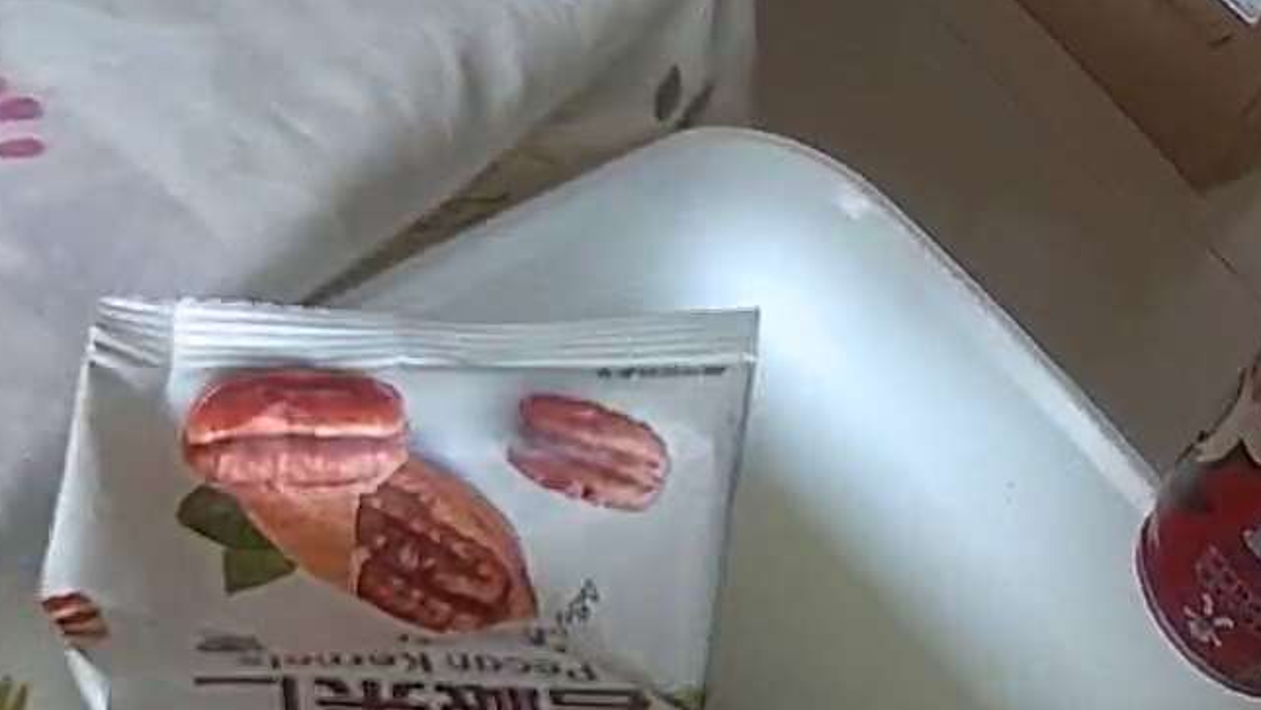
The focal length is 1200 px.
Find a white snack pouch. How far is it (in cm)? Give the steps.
Pixel: (282, 468)
Endpoints: (70, 449), (728, 511)
Size in pixels = √((728 - 70)² + (511 - 449)²) = 661 px
Real size ≈ 7.1 cm
Depth = focal length · real size / size in pixels = 1200 · 7.1 / 661 = 12.9 cm
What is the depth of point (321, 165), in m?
0.181
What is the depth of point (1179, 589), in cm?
18.7
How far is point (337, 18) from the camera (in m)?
0.199
